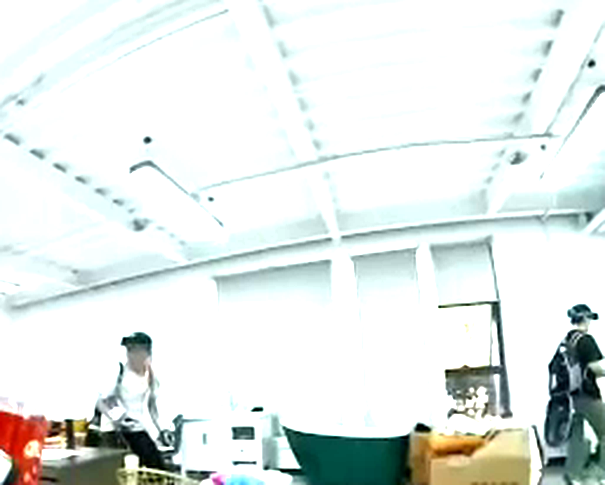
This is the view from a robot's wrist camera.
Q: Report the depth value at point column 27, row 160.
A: I'd say 2.29 m.
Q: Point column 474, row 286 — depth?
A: Depth: 3.86 m.
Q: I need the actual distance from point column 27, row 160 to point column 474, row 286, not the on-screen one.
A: That's roughly 4.32 m.
